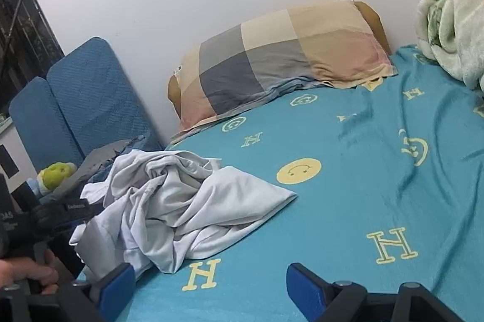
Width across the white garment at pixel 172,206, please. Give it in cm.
13.9 centimetres
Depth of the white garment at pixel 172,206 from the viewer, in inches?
14.3 inches
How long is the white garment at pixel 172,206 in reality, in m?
0.227 metres
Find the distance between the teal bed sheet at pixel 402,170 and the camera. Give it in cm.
34.9 centimetres
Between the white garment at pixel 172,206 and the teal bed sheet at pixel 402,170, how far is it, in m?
0.297 metres
